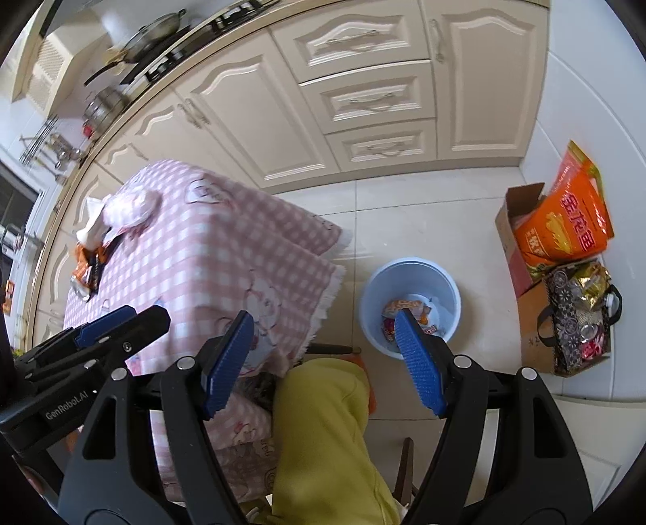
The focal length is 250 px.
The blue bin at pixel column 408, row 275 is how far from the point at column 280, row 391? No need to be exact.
18 inches
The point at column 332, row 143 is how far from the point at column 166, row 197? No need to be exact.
29 inches
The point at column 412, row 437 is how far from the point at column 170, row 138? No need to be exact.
57 inches
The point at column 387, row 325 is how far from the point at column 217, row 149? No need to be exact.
37 inches
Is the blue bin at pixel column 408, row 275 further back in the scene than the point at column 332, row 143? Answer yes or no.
no
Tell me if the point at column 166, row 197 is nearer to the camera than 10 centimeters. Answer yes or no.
no
